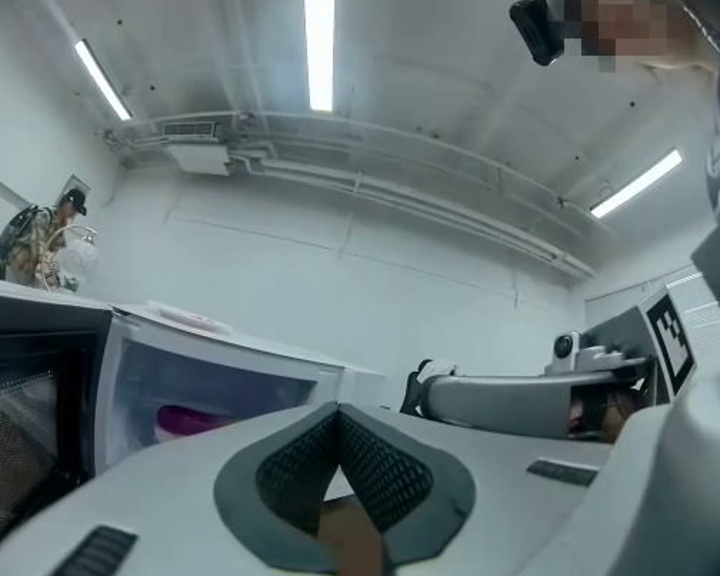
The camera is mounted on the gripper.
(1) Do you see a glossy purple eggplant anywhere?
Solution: Yep
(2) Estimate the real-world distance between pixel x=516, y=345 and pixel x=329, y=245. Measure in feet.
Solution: Approx. 9.0 ft
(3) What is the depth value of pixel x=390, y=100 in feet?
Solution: Approx. 6.7 ft
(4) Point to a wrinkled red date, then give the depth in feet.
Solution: Not found
